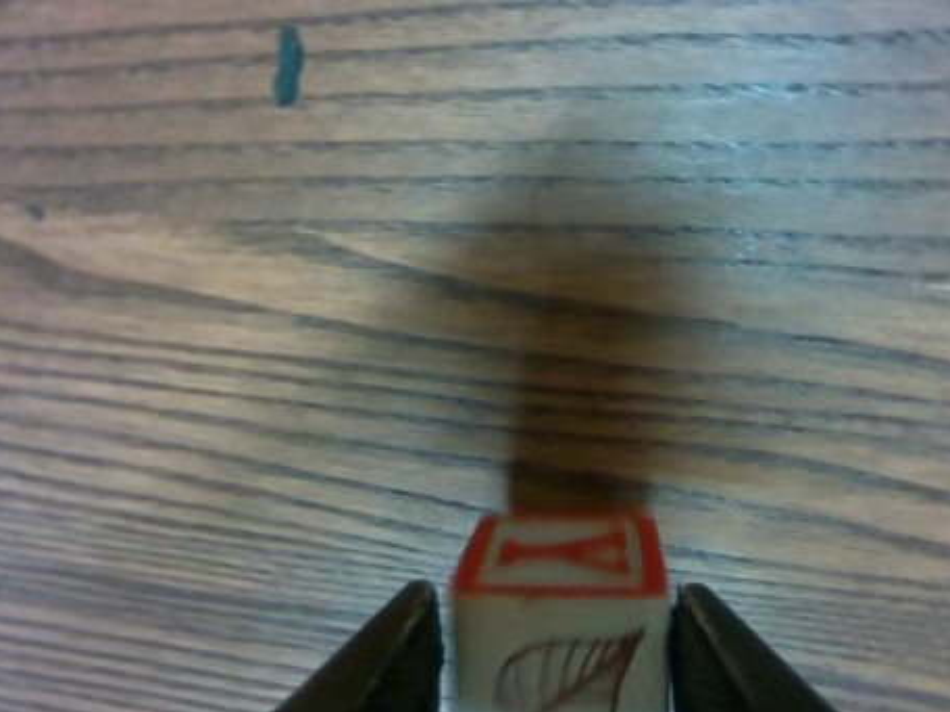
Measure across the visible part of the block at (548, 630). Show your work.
Actual size ≈ 2.7 cm
Edge pixels: (455, 630), (667, 630)
Size in pixels = 667 - 455 = 212 px
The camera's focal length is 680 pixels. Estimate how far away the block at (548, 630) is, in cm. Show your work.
Distance = focal length * actual size / size in pixels = 680 * 2.7 / 212 = 8.7 cm
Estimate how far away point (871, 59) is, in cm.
10.8
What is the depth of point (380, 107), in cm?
11.7
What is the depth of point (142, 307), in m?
0.127
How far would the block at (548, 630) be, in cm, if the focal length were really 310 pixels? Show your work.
Distance = focal length * actual size / size in pixels = 310 * 2.7 / 212 = 3.9 cm
